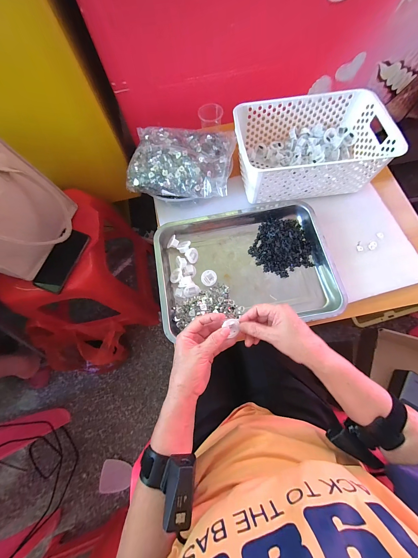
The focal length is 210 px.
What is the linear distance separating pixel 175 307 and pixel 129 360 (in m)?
0.69

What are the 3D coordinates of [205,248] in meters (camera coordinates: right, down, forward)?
(-0.009, -0.073, 0.508)

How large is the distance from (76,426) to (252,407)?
3.093 ft

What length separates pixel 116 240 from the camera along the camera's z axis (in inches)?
48.37

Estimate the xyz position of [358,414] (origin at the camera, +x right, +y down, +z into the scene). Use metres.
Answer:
(0.225, 0.204, 0.320)

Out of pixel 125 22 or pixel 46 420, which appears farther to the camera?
pixel 46 420

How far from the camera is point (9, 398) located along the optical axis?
44.84 inches

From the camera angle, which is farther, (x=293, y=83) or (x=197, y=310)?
(x=293, y=83)

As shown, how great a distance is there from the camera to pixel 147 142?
0.50m

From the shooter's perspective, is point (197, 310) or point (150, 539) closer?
point (150, 539)

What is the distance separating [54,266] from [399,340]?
100.1 centimetres

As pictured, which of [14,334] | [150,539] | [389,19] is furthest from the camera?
[14,334]

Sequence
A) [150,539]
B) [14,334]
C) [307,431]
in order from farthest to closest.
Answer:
[14,334], [307,431], [150,539]

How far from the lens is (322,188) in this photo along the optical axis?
0.50m

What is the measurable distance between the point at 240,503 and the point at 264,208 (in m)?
0.54

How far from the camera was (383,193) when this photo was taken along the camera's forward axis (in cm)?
56.6

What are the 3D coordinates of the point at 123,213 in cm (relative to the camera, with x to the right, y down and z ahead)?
(-47.5, -36.7, 118.4)

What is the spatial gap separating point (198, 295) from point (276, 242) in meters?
0.21

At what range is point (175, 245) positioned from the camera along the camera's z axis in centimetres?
49.0

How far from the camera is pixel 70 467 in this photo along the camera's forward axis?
880 millimetres

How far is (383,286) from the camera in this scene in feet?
1.51

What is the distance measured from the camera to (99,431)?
3.034 ft

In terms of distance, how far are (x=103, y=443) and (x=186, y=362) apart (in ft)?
3.01
